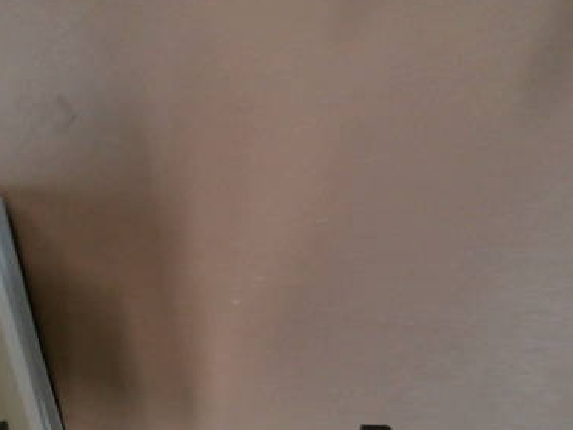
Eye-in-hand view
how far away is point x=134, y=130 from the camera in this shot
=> Around 36.8 cm.
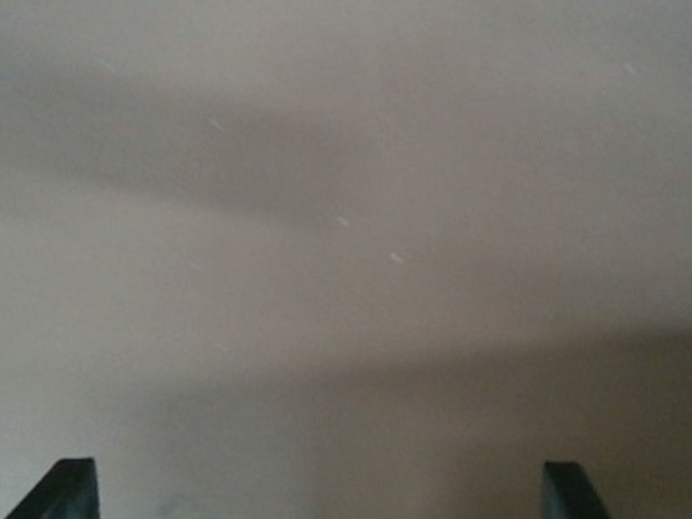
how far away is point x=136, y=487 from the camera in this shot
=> Around 36.4 cm.
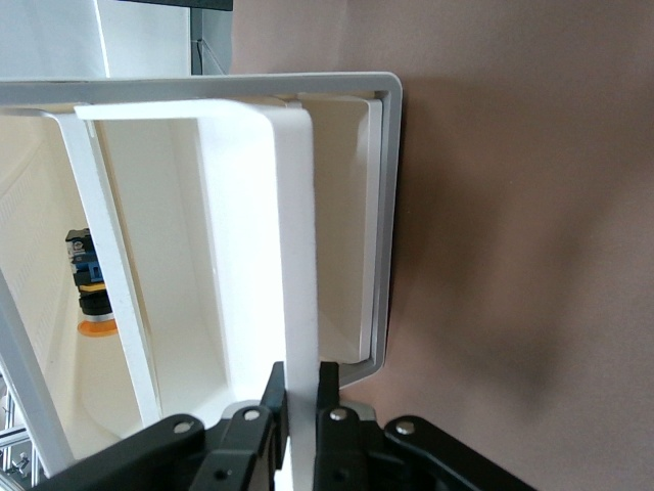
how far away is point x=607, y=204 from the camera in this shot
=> Around 19.3 cm.
